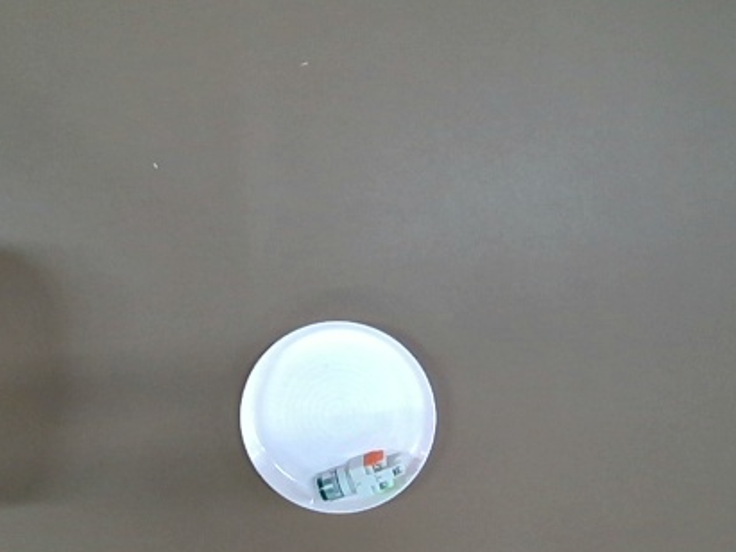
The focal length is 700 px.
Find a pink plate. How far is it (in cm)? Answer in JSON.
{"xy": [325, 398], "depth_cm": 66.6}
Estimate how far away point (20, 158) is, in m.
0.649
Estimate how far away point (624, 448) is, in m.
0.673
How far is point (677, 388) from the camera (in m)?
0.665
